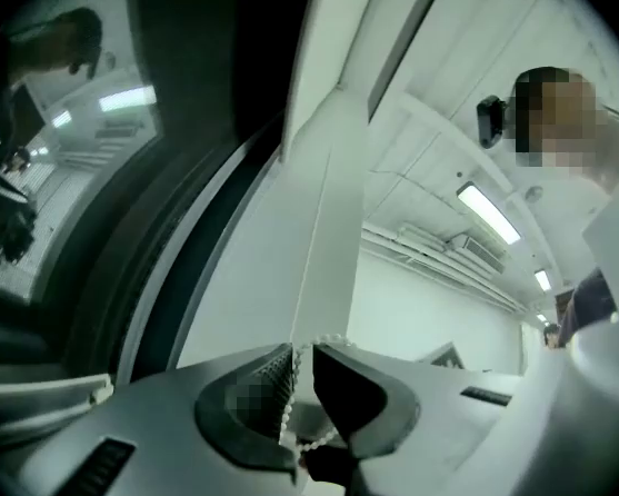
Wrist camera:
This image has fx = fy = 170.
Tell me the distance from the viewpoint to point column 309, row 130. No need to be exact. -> ~0.5 m
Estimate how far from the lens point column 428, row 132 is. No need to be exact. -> ~1.2 m
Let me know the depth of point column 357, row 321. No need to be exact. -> ~2.0 m
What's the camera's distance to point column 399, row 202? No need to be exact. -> ~2.0 m
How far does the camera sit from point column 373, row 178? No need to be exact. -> ~1.8 m
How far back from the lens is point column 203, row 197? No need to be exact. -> ~0.2 m
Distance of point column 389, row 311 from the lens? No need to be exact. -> ~2.1 m
